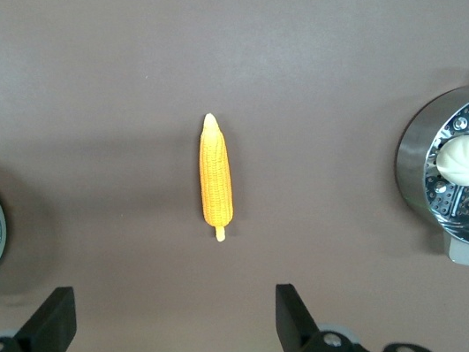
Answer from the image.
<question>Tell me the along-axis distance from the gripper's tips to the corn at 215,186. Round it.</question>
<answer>around 15 inches</answer>
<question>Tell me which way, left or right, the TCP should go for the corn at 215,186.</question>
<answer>right</answer>
